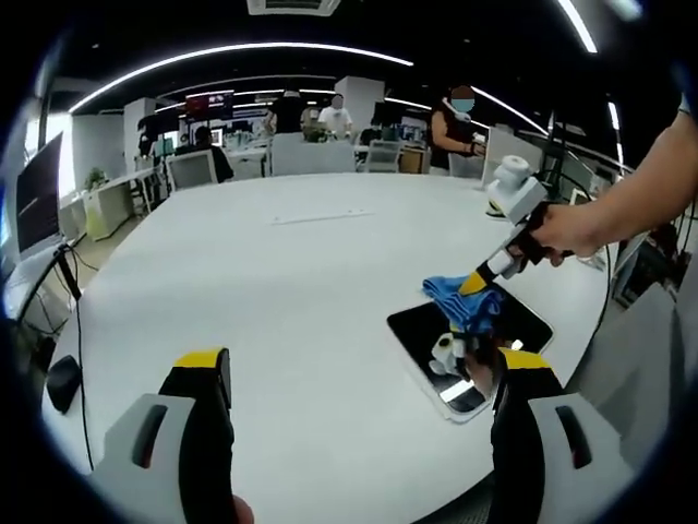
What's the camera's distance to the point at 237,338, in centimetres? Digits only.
25.1
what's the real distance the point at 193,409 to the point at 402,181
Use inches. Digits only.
49.6
